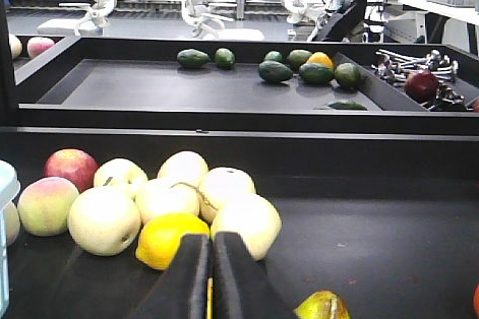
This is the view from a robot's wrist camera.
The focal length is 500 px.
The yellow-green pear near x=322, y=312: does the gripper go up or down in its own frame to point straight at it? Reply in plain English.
In the tool frame, the vertical direction toward the yellow-green pear near x=322, y=312 is down.
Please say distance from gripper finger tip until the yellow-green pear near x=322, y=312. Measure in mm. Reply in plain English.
From the fingertips, the distance to the yellow-green pear near x=322, y=312 comes to 321 millimeters.
